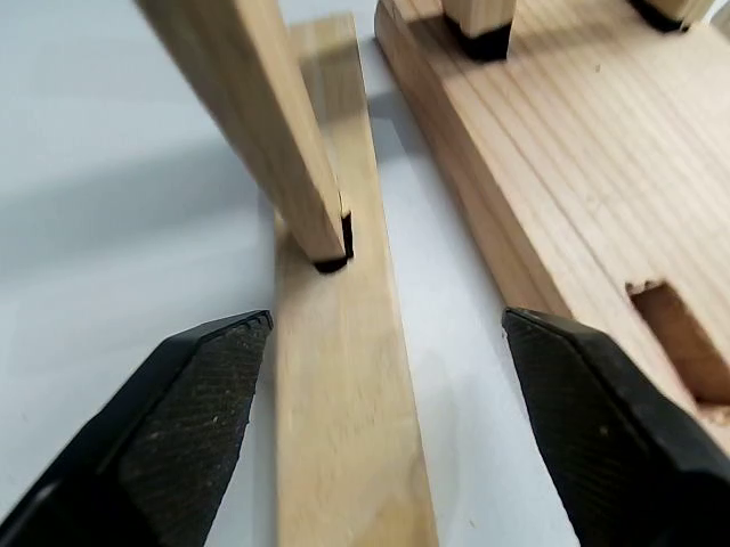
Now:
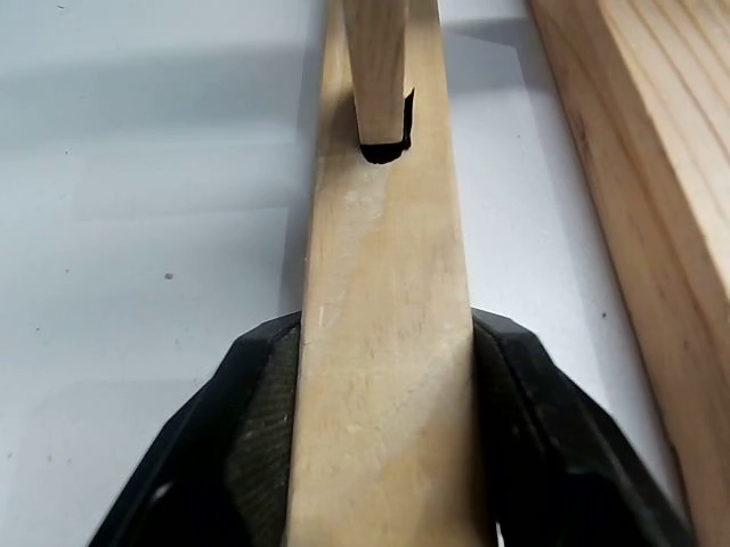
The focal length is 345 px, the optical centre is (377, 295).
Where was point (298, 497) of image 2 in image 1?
out of view
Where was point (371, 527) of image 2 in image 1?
out of view
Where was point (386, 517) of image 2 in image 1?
out of view
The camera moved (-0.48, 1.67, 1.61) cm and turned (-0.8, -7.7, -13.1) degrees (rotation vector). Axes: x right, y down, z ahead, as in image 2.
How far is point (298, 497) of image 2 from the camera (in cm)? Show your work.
In image 1: out of view, so can't triangulate
Depth ≈ 6.8 cm
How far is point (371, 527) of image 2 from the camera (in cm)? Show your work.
In image 1: out of view, so can't triangulate
Depth ≈ 6.4 cm
